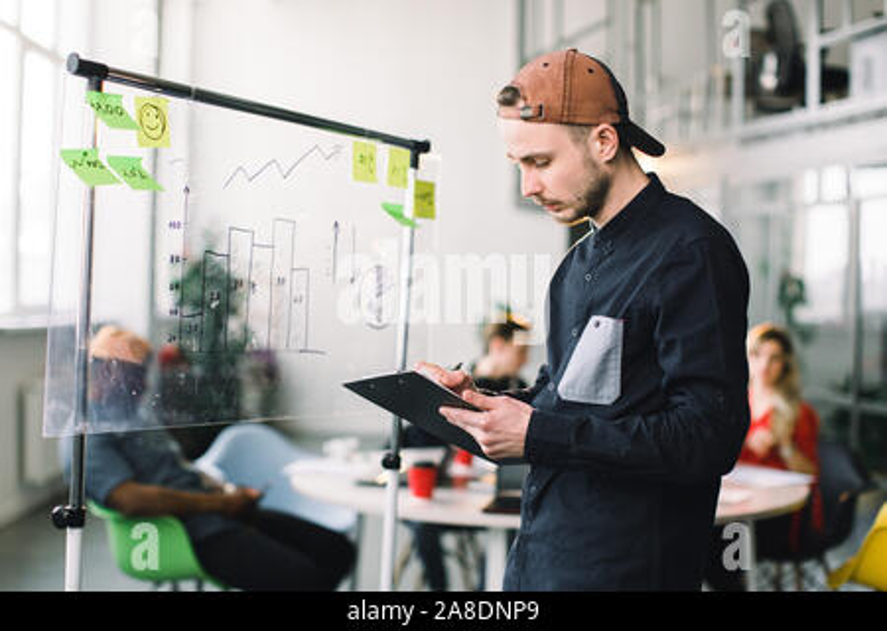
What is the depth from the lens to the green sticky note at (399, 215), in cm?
227.9
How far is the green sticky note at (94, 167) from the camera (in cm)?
155.7
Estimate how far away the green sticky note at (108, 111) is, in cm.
157.7
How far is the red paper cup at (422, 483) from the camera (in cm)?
267.0
